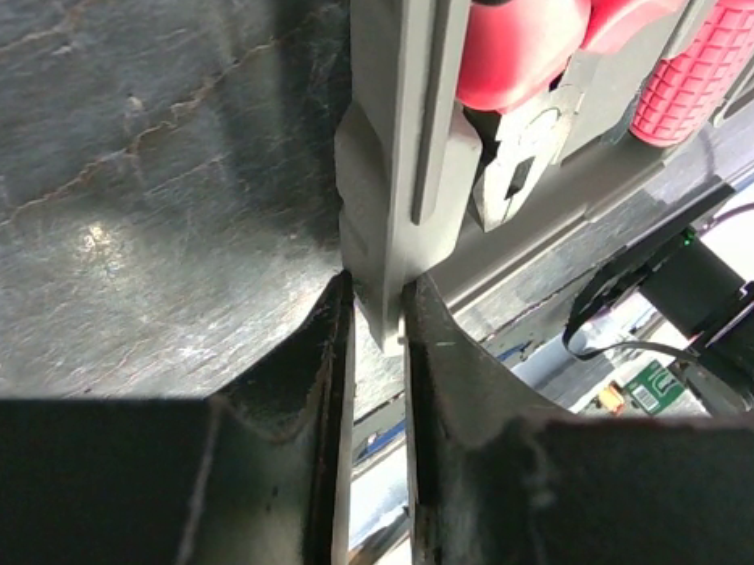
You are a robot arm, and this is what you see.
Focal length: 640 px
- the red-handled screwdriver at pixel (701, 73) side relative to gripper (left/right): Right
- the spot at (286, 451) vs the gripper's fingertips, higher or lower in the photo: Lower
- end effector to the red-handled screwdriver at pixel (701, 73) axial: 41 millimetres
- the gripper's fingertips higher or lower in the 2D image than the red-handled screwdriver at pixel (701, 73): Lower
